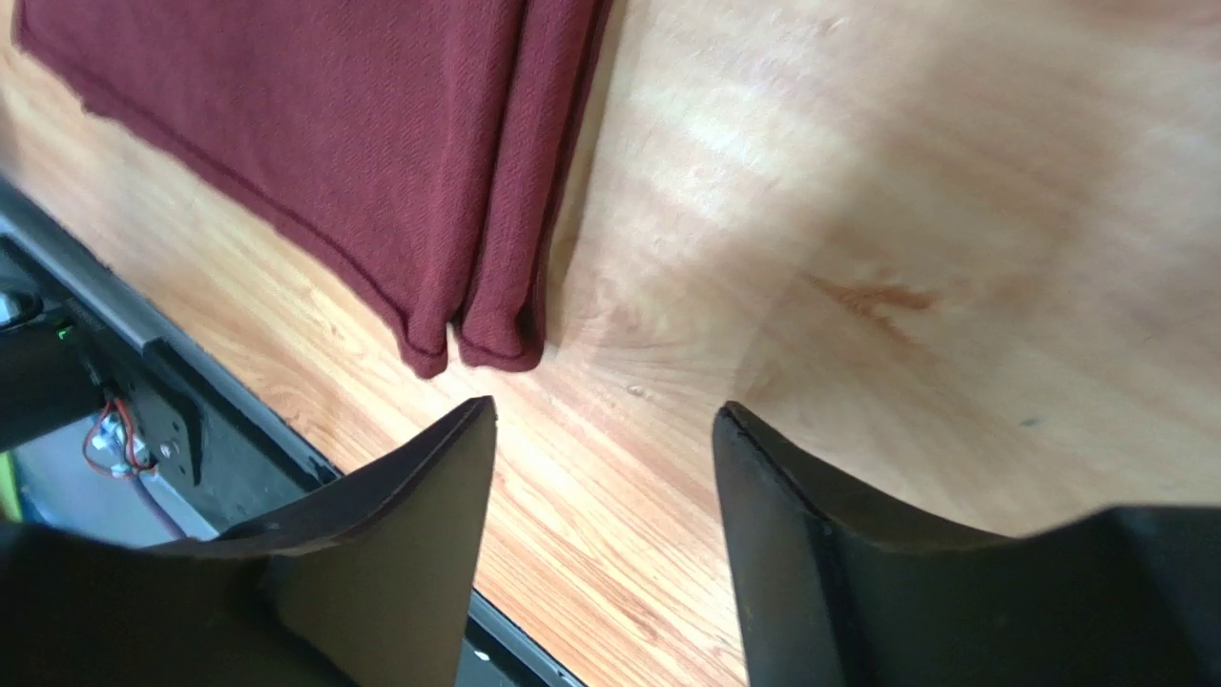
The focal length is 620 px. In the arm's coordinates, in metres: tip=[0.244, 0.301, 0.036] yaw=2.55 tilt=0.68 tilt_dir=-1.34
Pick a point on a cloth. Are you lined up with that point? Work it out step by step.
Cloth: pixel (375, 115)
Where the gripper would land, going straight down: (643, 374)
Gap right in the picture ≈ -0.088 m
Gap up in the picture ≈ 0.063 m
Picture right, in the arm's axes = (cos(yaw), sin(yaw)) = (cos(2.55), sin(2.55)) = (-0.830, 0.558)
Picture up, in the arm's axes = (-sin(yaw), cos(yaw)) = (-0.558, -0.830)
Move = gap right · picture right + gap up · picture up = -0.088 · (-0.830, 0.558) + 0.063 · (-0.558, -0.830) = (0.038, -0.101) m
Target = tip + move = (0.244, 0.301) + (0.038, -0.101) = (0.282, 0.200) m
Length of the move = √(0.038² + (-0.101)²) = 0.108 m
Lined up (within 0.02 m)? 0.108 ≥ 0.02, so no
